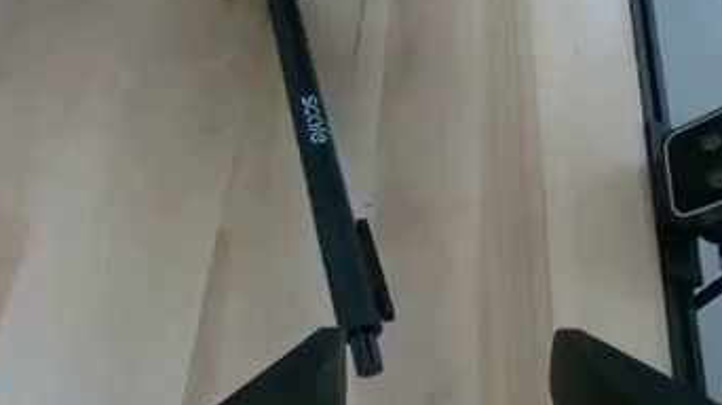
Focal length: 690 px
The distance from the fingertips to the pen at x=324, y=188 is 2.9 inches.
